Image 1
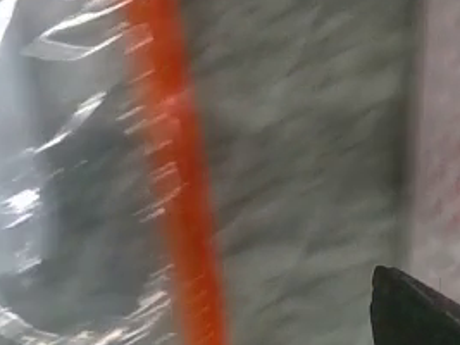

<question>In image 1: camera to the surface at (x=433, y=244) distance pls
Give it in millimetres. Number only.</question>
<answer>223</answer>
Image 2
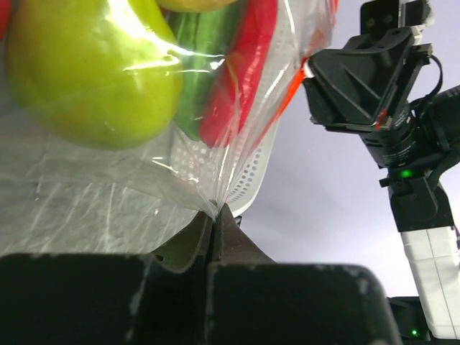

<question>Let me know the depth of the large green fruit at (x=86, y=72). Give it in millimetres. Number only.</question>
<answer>137</answer>
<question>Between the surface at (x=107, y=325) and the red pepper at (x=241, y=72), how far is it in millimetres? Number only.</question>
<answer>167</answer>
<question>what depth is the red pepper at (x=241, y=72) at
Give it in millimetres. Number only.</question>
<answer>174</answer>
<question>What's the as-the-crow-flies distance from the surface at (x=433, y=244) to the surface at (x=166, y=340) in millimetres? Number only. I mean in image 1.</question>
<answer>94</answer>
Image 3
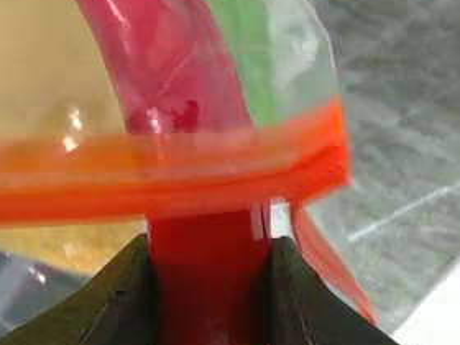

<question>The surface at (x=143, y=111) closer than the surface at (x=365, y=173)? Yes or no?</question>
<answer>yes</answer>
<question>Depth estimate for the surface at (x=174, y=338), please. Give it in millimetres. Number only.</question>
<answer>127</answer>
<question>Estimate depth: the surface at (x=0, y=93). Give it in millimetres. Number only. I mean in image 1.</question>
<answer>186</answer>
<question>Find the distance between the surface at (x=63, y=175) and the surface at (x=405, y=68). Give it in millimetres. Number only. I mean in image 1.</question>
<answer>112</answer>
